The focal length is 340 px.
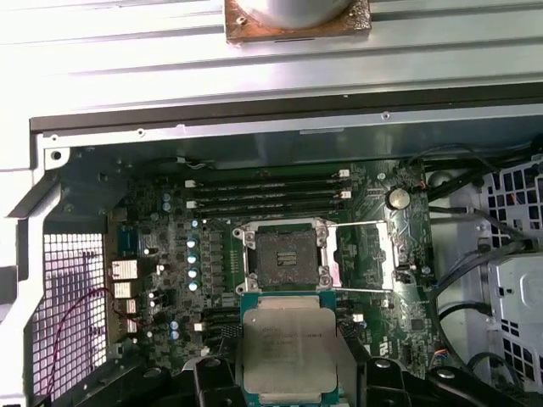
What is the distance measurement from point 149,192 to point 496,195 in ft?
1.114

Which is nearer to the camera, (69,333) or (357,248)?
(69,333)

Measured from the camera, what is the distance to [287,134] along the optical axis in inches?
9.12

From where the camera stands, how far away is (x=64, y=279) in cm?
24.2

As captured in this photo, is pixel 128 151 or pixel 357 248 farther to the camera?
pixel 357 248

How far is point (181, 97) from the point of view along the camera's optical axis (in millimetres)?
364

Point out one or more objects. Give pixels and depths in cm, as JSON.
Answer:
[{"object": "cpu", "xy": [289, 348], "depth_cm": 15.3}]

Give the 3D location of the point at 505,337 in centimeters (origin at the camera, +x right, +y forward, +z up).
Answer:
(22.8, 32.2, -12.7)

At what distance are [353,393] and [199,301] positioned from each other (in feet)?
0.775

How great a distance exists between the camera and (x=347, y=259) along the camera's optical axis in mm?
329

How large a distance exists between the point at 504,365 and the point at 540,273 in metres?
0.133

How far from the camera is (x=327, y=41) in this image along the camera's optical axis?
365 mm

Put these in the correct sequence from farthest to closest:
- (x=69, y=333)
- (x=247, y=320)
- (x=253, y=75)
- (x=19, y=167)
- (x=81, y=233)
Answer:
(x=253, y=75) → (x=81, y=233) → (x=69, y=333) → (x=19, y=167) → (x=247, y=320)

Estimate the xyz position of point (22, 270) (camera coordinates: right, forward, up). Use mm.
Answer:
(-149, 201, -38)

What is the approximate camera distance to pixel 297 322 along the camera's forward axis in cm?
15.5

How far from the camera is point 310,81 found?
36.2 cm

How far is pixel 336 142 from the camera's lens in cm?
26.3

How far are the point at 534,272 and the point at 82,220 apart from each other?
34.3cm
